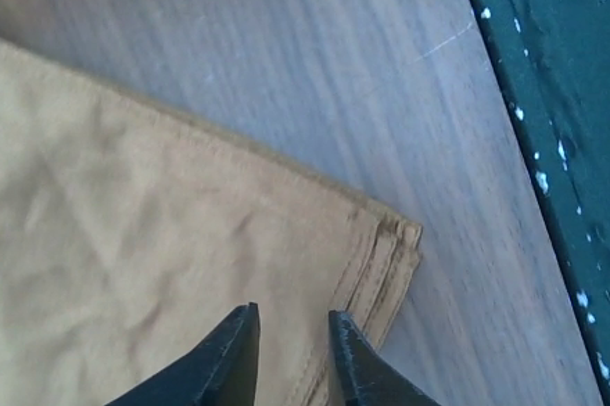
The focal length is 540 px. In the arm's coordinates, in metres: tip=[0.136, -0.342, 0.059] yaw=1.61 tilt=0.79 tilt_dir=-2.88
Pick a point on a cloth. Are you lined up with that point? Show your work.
Cloth: pixel (68, 227)
Spot straight below the gripper: (325, 292)
Offset right in the picture ≈ -0.099 m
Offset up in the picture ≈ 0.021 m
Picture right, in the arm's axes = (cos(yaw), sin(yaw)) = (cos(1.61), sin(1.61)) = (-0.039, 0.999)
Picture up, in the arm's axes = (-sin(yaw), cos(yaw)) = (-0.999, -0.039)
Move = offset right × picture right + offset up × picture up = -0.099 × (-0.039, 0.999) + 0.021 × (-0.999, -0.039) = (-0.017, -0.100) m
Goal = tip + move = (0.136, -0.342) + (-0.017, -0.100) = (0.119, -0.442) m
Length of the move = √((-0.017)² + (-0.100)²) = 0.101 m
Lined up (within 0.02 m)? 0.101 ≥ 0.02, so no
